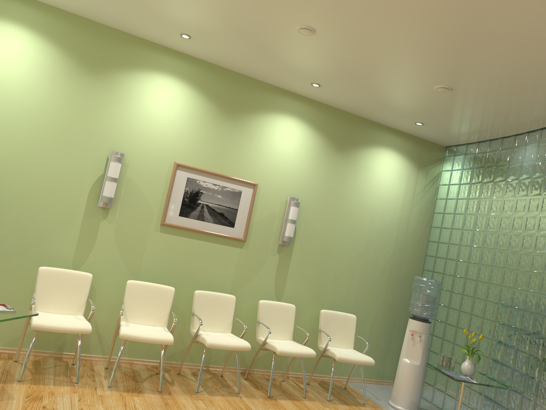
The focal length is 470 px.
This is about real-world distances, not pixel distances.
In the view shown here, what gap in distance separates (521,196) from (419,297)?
1.58 metres

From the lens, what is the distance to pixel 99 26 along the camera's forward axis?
4783 mm

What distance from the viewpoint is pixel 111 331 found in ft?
16.0

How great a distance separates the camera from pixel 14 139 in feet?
14.7

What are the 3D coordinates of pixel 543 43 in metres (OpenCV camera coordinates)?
(1.94, -1.16, 3.40)

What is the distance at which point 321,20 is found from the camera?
12.3 feet

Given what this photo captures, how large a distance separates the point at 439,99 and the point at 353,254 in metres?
2.20

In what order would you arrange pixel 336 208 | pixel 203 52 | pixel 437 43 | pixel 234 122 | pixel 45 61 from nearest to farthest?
pixel 437 43 → pixel 45 61 → pixel 203 52 → pixel 234 122 → pixel 336 208

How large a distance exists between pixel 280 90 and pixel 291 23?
66.8 inches

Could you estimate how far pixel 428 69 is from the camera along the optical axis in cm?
425

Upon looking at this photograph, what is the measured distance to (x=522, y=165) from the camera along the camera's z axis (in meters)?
5.30

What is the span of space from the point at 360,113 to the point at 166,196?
264cm

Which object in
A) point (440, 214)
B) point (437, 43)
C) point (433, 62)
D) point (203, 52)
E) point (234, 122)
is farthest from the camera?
point (440, 214)

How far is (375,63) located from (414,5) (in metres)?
1.09

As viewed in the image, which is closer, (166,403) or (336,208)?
(166,403)

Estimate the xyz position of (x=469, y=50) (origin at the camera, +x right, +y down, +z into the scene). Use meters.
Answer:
(1.55, -1.22, 3.73)

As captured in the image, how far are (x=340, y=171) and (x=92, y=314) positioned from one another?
331 centimetres

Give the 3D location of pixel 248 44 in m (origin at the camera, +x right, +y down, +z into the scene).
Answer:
(-0.23, -1.54, 4.52)

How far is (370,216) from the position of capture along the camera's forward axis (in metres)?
6.17

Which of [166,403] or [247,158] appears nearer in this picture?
[166,403]

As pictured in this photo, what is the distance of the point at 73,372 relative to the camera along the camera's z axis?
14.3 ft

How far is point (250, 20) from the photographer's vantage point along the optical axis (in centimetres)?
401

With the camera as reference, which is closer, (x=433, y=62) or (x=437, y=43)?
(x=437, y=43)
